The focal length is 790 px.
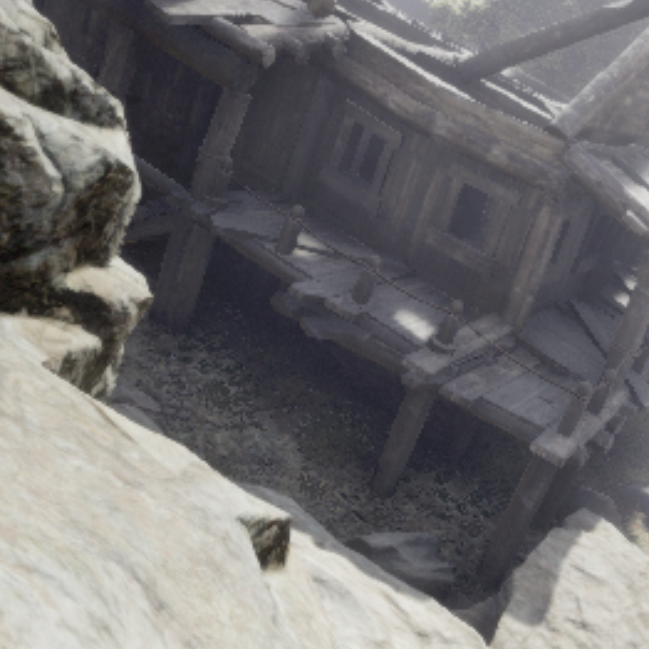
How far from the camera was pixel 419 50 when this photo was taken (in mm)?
16323

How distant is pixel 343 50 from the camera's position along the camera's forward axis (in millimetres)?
14116

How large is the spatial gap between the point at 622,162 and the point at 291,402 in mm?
7355

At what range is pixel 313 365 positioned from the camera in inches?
600

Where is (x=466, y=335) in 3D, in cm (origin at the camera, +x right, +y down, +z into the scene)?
(231, 21, 1239)

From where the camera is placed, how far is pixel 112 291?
6.16m

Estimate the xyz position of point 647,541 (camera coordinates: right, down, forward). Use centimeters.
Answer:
(629, 421, 1420)

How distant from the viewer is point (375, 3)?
21514mm

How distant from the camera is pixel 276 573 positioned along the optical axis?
4179mm

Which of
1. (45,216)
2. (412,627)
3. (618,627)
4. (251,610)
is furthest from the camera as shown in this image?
(618,627)

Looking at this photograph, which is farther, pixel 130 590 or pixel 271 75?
pixel 271 75

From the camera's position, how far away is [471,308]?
44.5 ft

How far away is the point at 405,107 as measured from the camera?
13817 millimetres

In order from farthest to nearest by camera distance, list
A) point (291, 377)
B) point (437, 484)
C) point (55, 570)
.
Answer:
point (291, 377), point (437, 484), point (55, 570)

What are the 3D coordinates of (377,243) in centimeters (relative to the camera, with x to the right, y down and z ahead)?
(107, -138, 1452)

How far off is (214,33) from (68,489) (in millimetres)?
11230

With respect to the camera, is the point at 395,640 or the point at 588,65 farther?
the point at 588,65

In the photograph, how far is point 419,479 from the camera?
13.3 metres

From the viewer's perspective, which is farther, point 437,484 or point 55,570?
point 437,484

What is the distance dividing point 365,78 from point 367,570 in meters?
8.83

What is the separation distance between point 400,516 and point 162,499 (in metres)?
9.46

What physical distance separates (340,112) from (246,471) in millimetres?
6722

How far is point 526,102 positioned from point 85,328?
1201cm
